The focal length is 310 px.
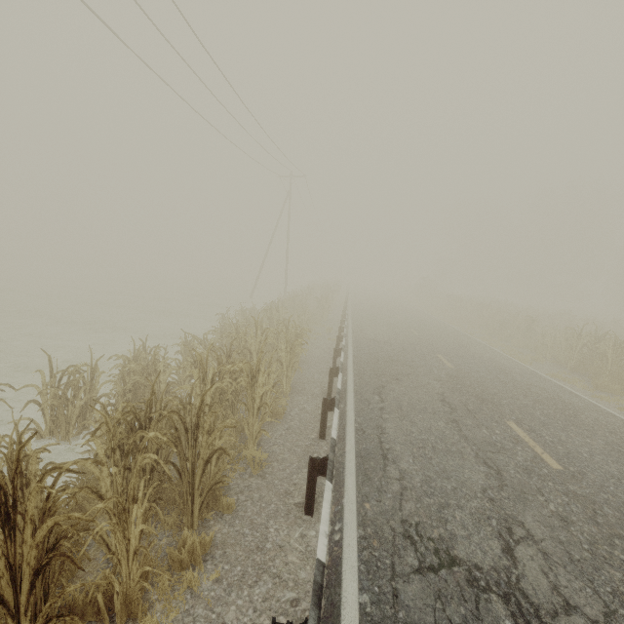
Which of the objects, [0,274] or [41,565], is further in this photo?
[0,274]

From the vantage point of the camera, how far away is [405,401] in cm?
802

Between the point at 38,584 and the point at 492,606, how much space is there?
4.13 meters

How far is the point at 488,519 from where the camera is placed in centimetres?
423

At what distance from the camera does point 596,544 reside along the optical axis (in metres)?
3.92

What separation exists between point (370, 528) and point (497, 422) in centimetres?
468

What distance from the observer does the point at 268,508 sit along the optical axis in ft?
14.5

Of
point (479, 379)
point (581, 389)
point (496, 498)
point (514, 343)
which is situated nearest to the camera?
point (496, 498)

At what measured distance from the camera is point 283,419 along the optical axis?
7020mm

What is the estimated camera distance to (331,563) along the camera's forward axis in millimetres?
3598

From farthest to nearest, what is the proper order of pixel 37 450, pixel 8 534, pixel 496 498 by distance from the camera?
1. pixel 496 498
2. pixel 37 450
3. pixel 8 534

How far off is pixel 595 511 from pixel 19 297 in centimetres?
3233

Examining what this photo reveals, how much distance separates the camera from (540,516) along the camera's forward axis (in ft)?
14.2

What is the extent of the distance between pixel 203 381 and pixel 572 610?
5.17 metres

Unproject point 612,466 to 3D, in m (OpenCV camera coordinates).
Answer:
(5.52, 2.84, 5.73)

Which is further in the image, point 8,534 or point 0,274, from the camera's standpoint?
point 0,274

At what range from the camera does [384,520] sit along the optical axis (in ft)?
13.6

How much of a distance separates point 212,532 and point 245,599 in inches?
29.5

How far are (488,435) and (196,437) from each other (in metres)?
5.86

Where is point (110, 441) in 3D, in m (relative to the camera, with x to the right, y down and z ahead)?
(-2.04, 1.31, 3.17)

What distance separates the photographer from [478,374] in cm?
1065

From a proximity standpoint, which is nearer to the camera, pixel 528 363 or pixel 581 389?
pixel 581 389
